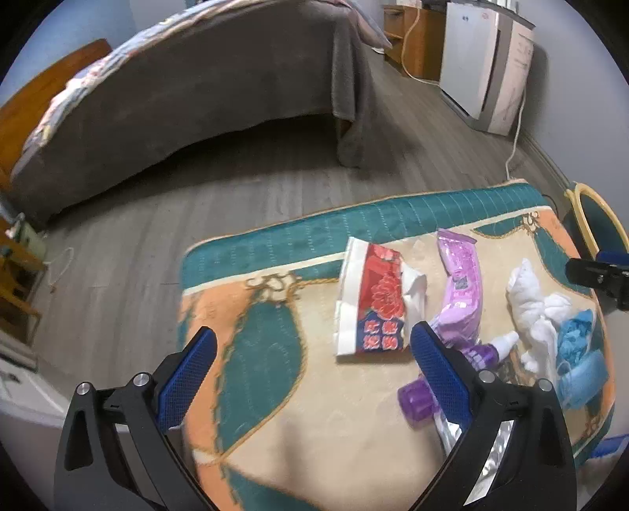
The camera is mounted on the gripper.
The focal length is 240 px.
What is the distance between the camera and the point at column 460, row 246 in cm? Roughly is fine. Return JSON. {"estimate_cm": 20}
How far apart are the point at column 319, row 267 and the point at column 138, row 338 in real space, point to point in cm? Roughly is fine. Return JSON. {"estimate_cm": 51}
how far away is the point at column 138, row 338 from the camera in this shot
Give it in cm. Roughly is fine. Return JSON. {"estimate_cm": 44}
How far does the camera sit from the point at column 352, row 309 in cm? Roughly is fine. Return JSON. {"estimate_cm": 19}
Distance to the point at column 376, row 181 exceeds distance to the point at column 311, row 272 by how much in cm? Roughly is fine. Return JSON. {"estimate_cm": 39}
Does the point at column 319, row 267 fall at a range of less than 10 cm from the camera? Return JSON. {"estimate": false}
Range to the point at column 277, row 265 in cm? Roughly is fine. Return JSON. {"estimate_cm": 22}
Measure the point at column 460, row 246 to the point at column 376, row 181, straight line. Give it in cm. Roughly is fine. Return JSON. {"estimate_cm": 44}
